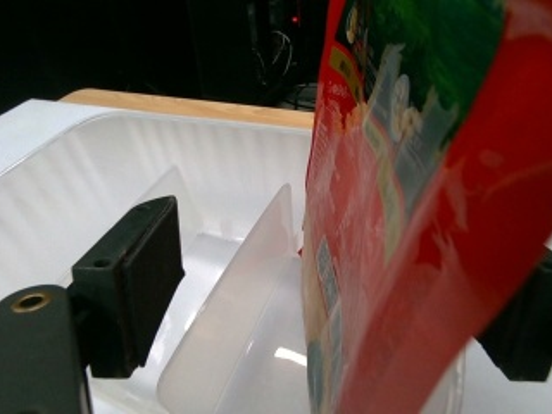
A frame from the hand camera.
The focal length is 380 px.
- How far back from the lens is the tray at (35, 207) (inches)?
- About 8.6 inches from the camera.
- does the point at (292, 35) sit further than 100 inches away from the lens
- no
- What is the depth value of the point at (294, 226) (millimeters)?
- Roughly 237 millimeters from the viewpoint.
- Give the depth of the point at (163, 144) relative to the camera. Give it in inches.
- Roughly 9.7 inches from the viewpoint.
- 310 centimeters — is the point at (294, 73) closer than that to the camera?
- yes
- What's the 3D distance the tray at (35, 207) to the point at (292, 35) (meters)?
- Straight line: 1.720 meters.
